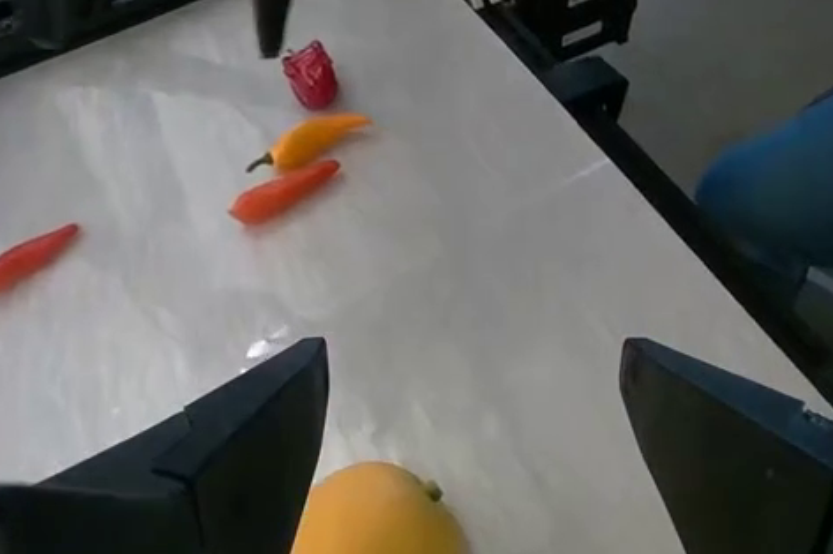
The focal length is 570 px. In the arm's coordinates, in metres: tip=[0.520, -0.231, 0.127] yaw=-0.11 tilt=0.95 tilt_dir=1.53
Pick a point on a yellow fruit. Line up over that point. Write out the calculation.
Yellow fruit: pixel (380, 539)
Going straight down, the gripper lands at: (489, 513)
Gap right in the picture ≈ -0.031 m
Gap up in the picture ≈ -0.016 m
Picture right, in the arm's axes = (cos(yaw), sin(yaw)) = (cos(-0.11), sin(-0.11)) = (0.994, -0.110)
Picture up, in the arm's axes = (-sin(yaw), cos(yaw)) = (0.110, 0.994)
Move = gap right × picture right + gap up × picture up = -0.031 × (0.994, -0.110) + (-0.016) × (0.110, 0.994) = (-0.033, -0.012) m
Target = tip + move = (0.520, -0.231) + (-0.033, -0.012) = (0.487, -0.243) m
Length of the move = √((-0.033)² + (-0.012)²) = 0.035 m
Lined up to begin with (within 0.02 m)? 0.035 ≥ 0.02, so no
